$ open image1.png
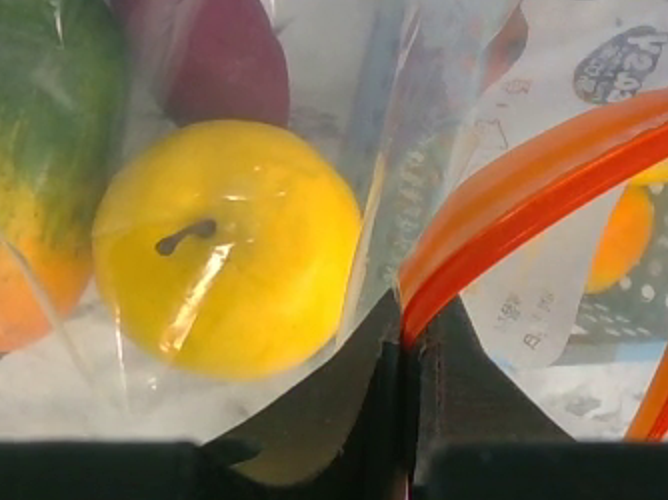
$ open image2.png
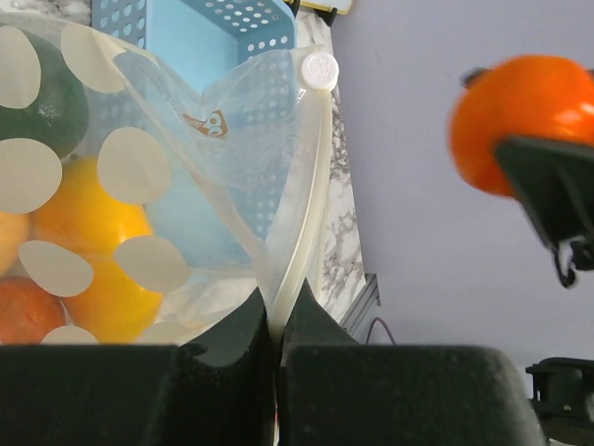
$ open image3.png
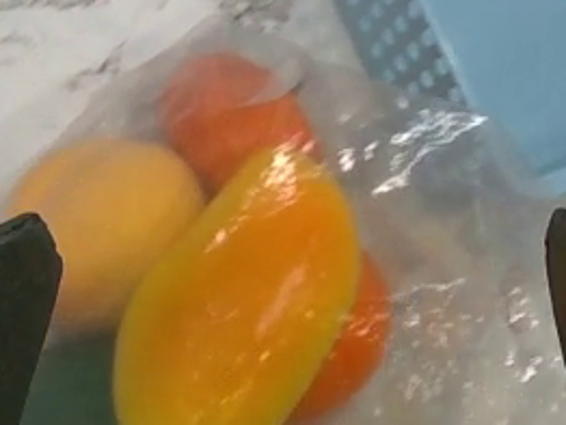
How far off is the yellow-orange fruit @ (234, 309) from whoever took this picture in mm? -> 278
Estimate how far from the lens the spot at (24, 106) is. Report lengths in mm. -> 388
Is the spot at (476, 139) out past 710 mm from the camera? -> nope
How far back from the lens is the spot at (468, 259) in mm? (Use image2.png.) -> 813
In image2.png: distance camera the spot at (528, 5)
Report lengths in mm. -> 627
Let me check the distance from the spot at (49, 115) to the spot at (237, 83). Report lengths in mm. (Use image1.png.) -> 68
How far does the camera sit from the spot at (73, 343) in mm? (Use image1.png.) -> 320
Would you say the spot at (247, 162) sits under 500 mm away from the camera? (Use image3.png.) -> yep
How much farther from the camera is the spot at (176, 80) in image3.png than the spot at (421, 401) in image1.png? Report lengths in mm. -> 278
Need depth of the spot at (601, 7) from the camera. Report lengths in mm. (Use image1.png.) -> 252
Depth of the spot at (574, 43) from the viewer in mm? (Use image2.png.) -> 615
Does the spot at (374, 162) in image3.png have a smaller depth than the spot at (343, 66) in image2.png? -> yep
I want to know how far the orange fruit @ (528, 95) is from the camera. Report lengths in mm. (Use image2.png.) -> 192
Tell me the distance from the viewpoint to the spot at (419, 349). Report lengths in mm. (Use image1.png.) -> 109
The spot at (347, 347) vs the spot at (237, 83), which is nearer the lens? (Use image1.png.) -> spot at (347, 347)
